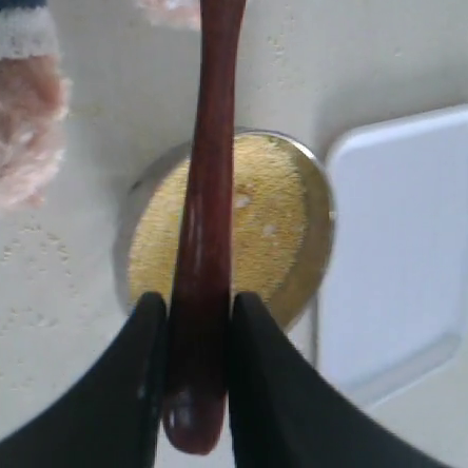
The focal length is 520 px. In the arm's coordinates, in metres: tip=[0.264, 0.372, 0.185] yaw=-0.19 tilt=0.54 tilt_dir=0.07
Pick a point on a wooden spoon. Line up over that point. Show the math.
Wooden spoon: at (195, 394)
Going straight down, the gripper lands at: (18, 180)
Error right in the picture: about -0.009 m (measured parallel to the ground, though from here the point appears right of the landing spot)
Error up in the picture: about -0.004 m
Picture right, in the arm's axes = (cos(yaw), sin(yaw)) = (cos(-0.19), sin(-0.19)) = (0.982, -0.189)
Picture up, in the arm's axes = (-sin(yaw), cos(yaw)) = (0.189, 0.982)
Move = error right * picture right + error up * picture up = -0.009 * (0.982, -0.189) + (-0.004) * (0.189, 0.982) = (-0.010, -0.002) m
Target = tip + move = (0.264, 0.372) + (-0.010, -0.002) = (0.254, 0.370) m
Distance to move = sqrt((-0.010)^2 + (-0.002)^2) = 0.010 m
Lined up already (within 0.02 m)? 0.010 < 0.02, so yes
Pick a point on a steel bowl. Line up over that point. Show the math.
Steel bowl: at (298, 289)
Going straight down, the gripper lands at: (18, 180)
Error right in the picture: about 0.157 m
Error up in the picture: about -0.073 m
Picture right, in the arm's axes = (cos(yaw), sin(yaw)) = (cos(-0.19), sin(-0.19)) = (0.982, -0.189)
Picture up, in the arm's axes = (-sin(yaw), cos(yaw)) = (0.189, 0.982)
Move = error right * picture right + error up * picture up = 0.157 * (0.982, -0.189) + (-0.073) * (0.189, 0.982) = (0.140, -0.101) m
Target = tip + move = (0.264, 0.372) + (0.140, -0.101) = (0.404, 0.271) m
Distance to move = sqrt(0.140^2 + (-0.101)^2) = 0.173 m
Lined up already (within 0.02 m)? 0.173 >= 0.02, so no
